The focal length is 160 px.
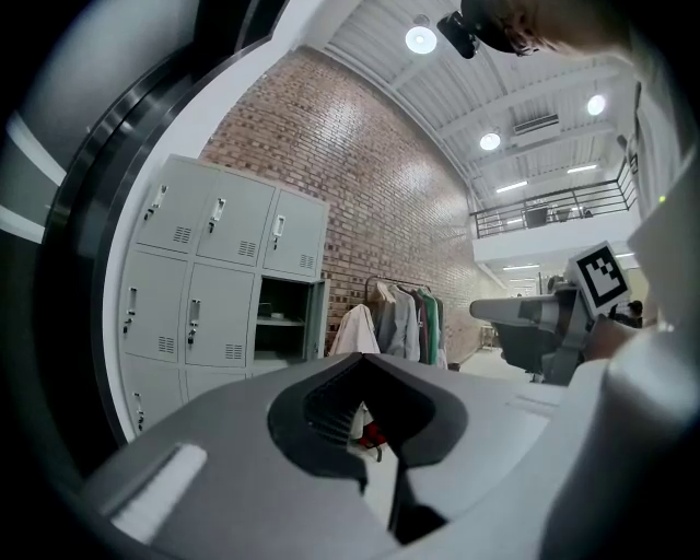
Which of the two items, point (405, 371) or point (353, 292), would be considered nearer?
point (405, 371)

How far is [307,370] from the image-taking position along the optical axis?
0.080 m

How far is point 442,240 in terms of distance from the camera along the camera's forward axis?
231.8cm

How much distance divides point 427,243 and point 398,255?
0.643m

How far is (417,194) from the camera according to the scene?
2.050 meters

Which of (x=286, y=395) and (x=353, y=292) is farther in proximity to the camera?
(x=353, y=292)

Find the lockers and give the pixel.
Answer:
[208, 294]

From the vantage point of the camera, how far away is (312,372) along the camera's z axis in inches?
3.08

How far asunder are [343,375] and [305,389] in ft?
0.088

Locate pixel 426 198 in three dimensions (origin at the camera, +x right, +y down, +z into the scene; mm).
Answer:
(1089, -1102, 2160)

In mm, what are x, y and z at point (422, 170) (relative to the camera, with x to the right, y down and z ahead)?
(1121, -1633, 2218)

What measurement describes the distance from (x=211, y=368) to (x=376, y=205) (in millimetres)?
1770

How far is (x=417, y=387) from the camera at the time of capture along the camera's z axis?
0.199ft

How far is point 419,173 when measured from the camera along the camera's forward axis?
7.042ft

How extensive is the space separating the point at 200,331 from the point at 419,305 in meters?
1.486

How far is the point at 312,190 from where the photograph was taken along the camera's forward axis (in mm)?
1228

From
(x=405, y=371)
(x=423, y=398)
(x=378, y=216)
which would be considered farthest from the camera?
(x=378, y=216)

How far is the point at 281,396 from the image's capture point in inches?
2.19
